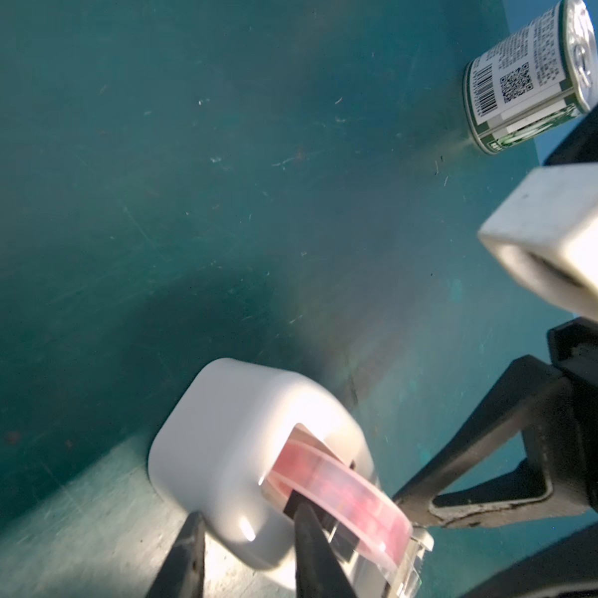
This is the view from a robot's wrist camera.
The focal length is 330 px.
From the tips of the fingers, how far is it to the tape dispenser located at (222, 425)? 0.020 metres
